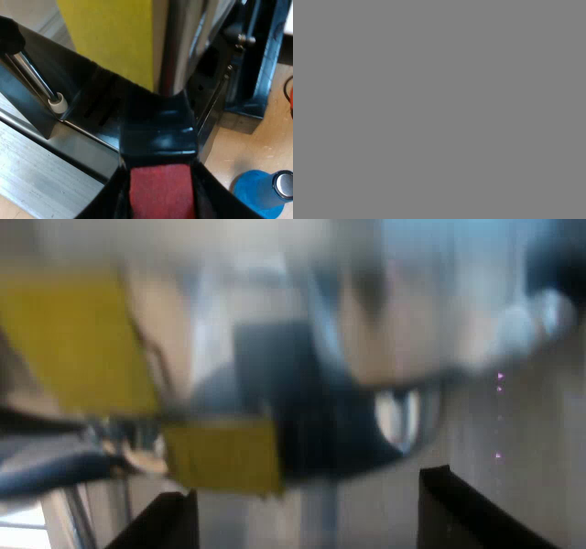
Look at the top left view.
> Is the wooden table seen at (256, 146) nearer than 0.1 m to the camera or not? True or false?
False.
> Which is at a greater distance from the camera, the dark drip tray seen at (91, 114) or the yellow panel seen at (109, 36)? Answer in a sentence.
The dark drip tray sits farther back.
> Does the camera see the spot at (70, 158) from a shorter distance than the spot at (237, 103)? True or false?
False.
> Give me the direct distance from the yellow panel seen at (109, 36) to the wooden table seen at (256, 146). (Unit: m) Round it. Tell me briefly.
Estimated: 0.28 m.
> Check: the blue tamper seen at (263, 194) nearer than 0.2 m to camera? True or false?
False.
